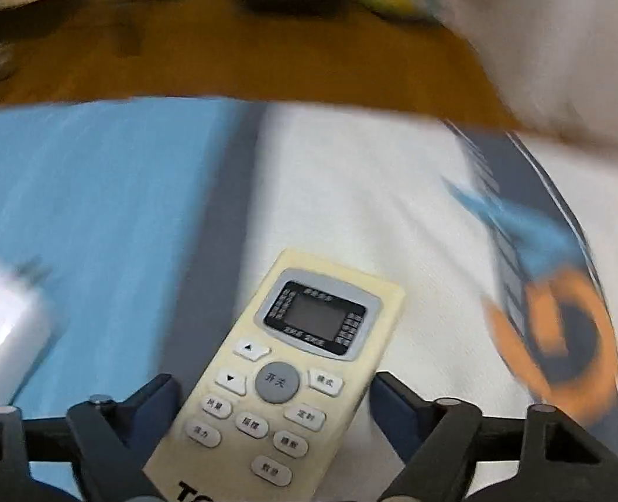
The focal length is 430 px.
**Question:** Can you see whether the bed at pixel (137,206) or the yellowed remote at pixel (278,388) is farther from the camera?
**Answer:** the bed

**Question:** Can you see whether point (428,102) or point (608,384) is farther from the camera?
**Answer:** point (428,102)

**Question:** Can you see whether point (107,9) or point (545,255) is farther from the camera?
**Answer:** point (107,9)

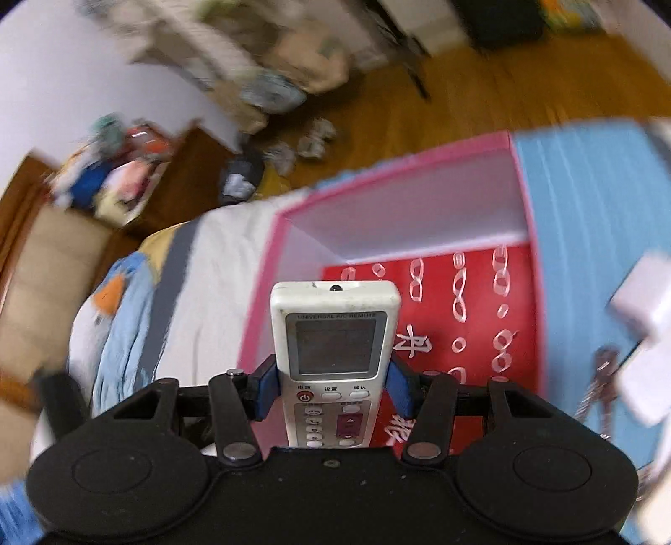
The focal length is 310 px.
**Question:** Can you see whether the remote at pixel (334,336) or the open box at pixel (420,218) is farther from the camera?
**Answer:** the open box

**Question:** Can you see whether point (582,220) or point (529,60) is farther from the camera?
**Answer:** point (529,60)

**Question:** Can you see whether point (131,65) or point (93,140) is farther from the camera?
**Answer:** point (131,65)

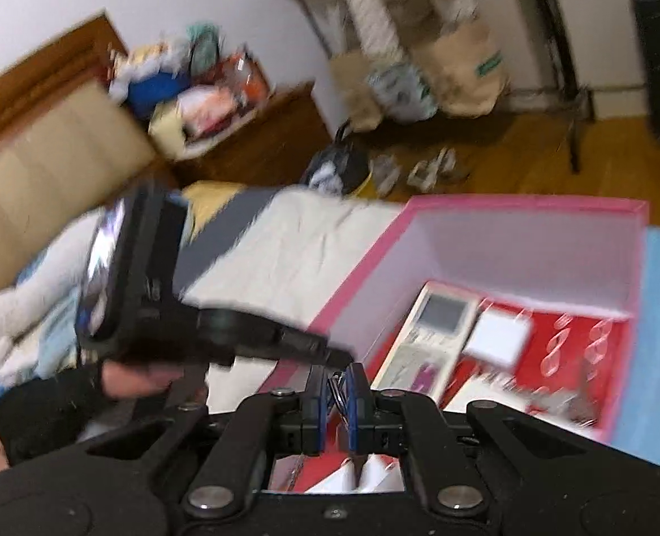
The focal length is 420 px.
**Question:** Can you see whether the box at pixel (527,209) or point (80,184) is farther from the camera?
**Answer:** point (80,184)

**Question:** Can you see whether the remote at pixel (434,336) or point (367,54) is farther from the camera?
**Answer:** point (367,54)

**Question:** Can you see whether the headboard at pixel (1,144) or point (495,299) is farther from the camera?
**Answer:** the headboard at pixel (1,144)

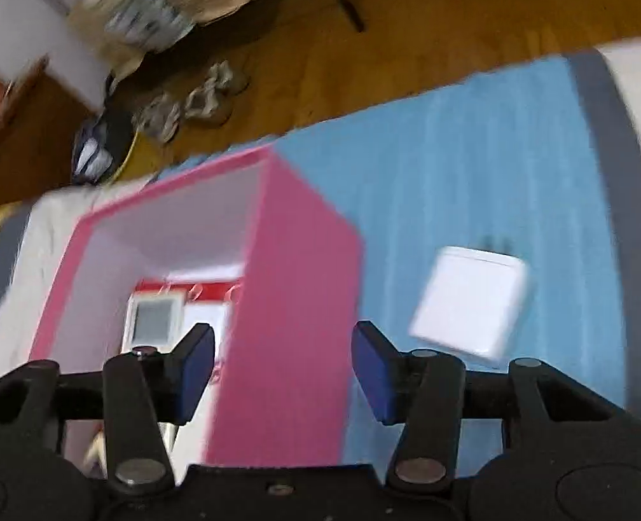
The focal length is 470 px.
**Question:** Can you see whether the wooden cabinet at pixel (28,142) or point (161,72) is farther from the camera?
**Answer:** point (161,72)

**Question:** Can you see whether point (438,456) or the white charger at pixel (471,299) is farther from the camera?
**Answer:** the white charger at pixel (471,299)

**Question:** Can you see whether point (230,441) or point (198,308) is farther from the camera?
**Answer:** point (198,308)

